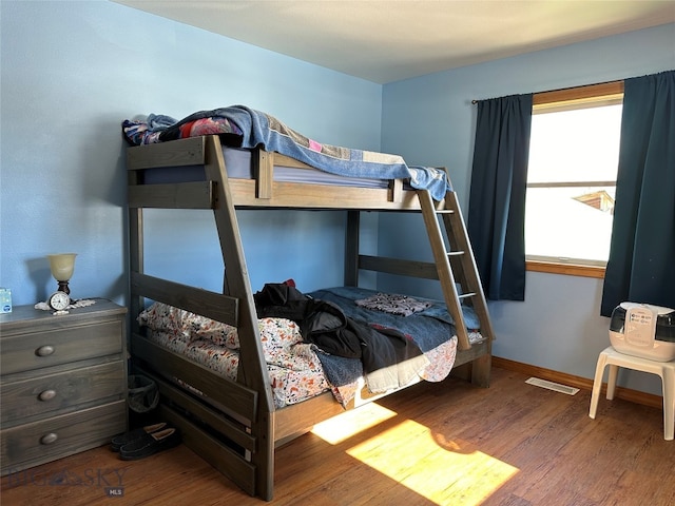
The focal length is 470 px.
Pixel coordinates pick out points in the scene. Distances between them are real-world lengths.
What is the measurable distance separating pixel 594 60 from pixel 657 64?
0.38m

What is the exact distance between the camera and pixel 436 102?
4.01 meters

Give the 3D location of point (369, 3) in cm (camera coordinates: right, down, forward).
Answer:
(18, -140, 264)

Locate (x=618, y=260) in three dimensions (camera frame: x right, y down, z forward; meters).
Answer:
(1.81, 0.05, 3.04)

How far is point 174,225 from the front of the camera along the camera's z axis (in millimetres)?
3057

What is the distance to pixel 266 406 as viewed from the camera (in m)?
1.91

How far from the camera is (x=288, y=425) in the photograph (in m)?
2.02

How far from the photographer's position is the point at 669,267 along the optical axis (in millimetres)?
2852

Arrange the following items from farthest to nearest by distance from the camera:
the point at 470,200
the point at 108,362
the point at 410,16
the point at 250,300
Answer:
the point at 470,200, the point at 410,16, the point at 108,362, the point at 250,300

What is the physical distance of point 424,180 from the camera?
3035mm

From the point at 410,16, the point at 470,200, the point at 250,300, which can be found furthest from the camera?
the point at 470,200

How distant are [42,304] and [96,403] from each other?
0.56m

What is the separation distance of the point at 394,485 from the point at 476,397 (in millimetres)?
1212

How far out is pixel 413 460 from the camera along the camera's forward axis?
2.32 m

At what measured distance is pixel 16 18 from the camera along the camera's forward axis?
2355 mm

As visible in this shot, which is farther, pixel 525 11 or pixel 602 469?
pixel 525 11

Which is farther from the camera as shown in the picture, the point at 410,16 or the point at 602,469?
the point at 410,16

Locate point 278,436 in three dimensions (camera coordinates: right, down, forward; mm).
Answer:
(-246, 774, 1982)

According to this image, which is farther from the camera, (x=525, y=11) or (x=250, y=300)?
(x=525, y=11)

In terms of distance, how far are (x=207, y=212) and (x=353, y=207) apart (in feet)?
3.74

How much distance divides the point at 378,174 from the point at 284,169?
67cm

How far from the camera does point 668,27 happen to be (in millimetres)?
2863

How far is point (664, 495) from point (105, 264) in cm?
304
